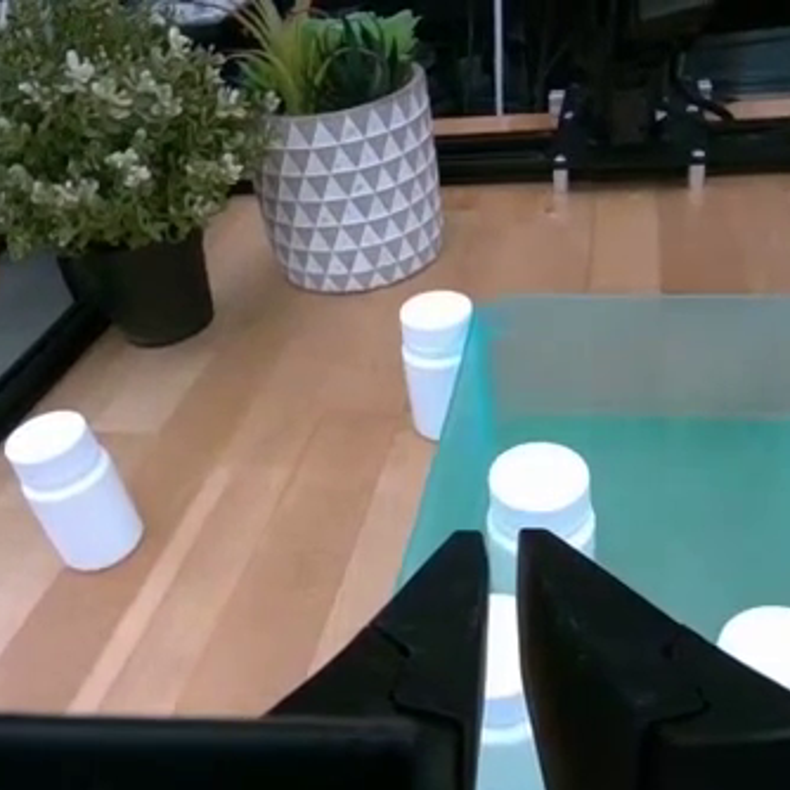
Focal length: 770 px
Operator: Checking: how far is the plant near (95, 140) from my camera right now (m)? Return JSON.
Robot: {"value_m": 0.400}
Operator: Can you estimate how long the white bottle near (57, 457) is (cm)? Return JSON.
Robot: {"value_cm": 7.8}
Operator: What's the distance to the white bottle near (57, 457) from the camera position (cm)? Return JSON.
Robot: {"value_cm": 33.4}
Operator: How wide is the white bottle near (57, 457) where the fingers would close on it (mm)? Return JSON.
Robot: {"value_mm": 40}
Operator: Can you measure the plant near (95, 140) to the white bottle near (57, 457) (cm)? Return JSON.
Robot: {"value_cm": 17.8}
